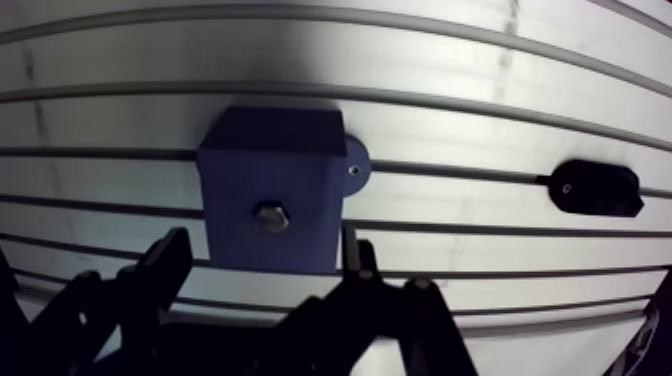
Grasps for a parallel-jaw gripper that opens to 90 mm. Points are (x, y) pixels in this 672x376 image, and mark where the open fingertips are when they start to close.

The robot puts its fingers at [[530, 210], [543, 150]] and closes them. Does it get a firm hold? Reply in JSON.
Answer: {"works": false, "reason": "misses"}

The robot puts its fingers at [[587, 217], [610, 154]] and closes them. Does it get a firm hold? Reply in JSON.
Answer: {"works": true}

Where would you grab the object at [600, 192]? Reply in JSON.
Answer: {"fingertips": [[581, 224], [606, 149]]}

